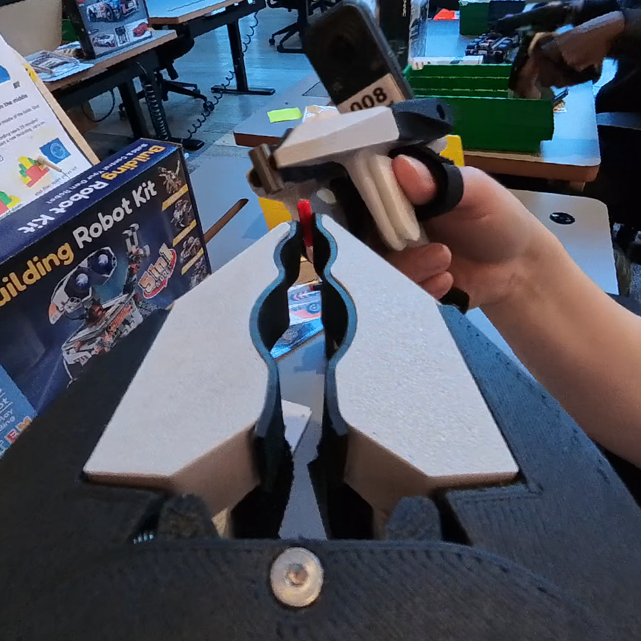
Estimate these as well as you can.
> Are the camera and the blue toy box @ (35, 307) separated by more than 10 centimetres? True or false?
True.
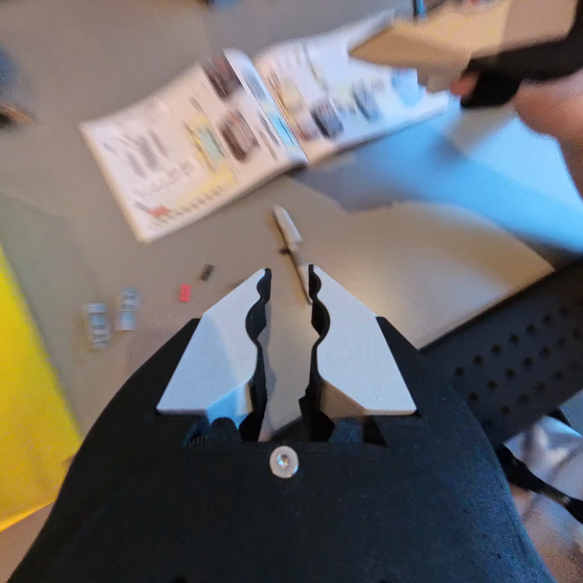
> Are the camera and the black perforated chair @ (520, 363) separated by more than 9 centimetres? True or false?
True.
